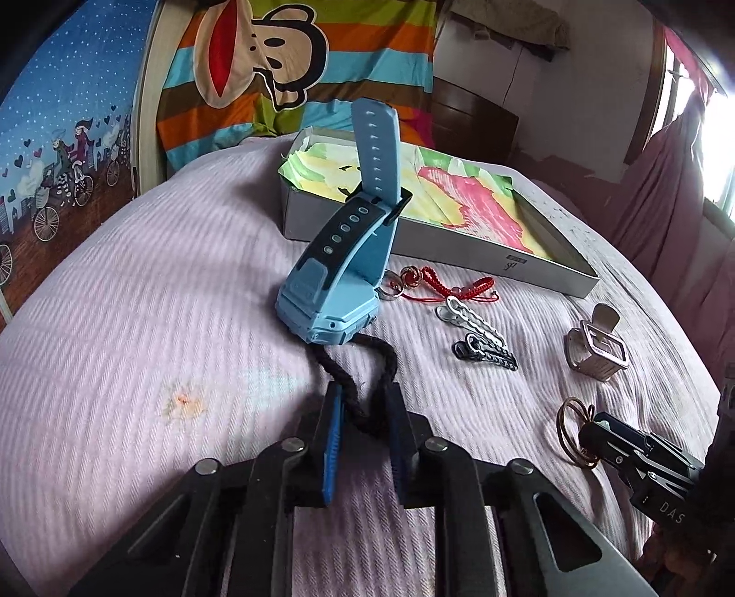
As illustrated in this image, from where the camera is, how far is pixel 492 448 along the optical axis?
0.371 ft

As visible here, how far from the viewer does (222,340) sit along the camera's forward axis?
9.8 cm

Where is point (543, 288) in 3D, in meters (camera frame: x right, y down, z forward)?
(0.179, -0.031, 0.238)

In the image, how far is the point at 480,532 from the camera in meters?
0.044

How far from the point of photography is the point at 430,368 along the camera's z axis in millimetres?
142

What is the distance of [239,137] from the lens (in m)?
0.890

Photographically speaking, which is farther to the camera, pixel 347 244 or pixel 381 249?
pixel 381 249

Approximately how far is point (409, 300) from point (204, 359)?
12.2 centimetres

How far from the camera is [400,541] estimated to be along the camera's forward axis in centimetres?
7.1

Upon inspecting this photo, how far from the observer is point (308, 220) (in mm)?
169

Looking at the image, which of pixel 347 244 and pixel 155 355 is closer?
pixel 155 355

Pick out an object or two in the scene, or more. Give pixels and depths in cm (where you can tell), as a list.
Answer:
- bedspread (137, 321): 8.2 cm
- lined box (459, 243): 18.9 cm
- black braided hair tie (362, 367)
- blue watch (335, 294)

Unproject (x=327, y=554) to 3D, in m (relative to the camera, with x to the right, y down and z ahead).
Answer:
(-0.011, 0.072, 0.064)

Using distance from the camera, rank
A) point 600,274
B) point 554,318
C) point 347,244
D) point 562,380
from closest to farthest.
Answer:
point 347,244 → point 562,380 → point 554,318 → point 600,274

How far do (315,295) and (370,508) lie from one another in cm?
8.5

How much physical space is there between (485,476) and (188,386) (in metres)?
0.098

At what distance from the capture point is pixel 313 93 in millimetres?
972

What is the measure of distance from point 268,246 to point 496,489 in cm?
15.6
